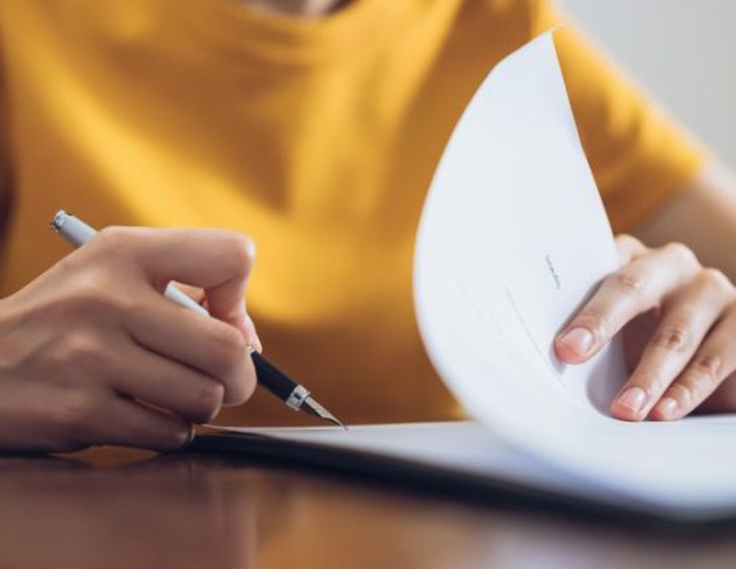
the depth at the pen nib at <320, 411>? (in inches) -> About 20.4 in from the camera.
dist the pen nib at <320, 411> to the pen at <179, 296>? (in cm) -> The distance is about 6.1 cm.
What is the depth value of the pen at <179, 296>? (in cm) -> Estimated at 52.0 cm.
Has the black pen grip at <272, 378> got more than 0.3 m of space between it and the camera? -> Yes.
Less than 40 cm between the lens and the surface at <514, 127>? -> No.
